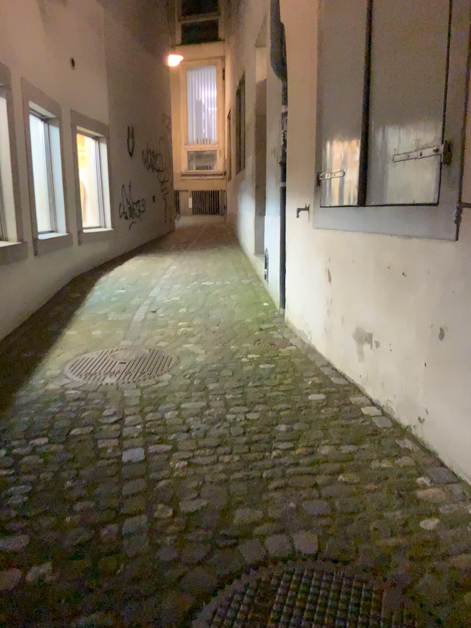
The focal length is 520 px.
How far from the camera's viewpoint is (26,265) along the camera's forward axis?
4215 millimetres

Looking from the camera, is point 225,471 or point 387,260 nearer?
point 225,471

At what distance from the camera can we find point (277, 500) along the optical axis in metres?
1.92

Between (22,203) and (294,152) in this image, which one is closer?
(294,152)

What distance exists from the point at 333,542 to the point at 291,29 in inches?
132

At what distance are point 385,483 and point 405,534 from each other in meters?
0.29

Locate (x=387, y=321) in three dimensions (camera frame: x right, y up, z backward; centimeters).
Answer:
(73, -7, -249)

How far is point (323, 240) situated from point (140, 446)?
1713mm

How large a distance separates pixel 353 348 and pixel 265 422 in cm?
73

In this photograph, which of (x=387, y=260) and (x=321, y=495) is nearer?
(x=321, y=495)

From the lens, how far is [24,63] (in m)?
4.62

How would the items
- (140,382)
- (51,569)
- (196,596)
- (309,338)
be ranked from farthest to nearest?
(309,338), (140,382), (51,569), (196,596)

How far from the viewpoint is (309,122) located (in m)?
3.37

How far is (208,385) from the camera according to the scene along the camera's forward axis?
9.69ft

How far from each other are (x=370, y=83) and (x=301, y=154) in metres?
1.12

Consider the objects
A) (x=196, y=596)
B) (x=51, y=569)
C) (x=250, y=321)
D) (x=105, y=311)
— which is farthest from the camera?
(x=105, y=311)

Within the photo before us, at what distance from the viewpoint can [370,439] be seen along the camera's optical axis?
91.3 inches

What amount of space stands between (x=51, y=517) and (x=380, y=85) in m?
2.28

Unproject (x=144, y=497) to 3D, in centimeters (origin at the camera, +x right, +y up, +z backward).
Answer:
(-34, -72, -195)

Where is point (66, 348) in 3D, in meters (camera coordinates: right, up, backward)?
(-1.15, -0.28, -3.57)

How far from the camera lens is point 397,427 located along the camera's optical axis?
2406 mm

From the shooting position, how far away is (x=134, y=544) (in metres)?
1.72

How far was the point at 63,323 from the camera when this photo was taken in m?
4.10
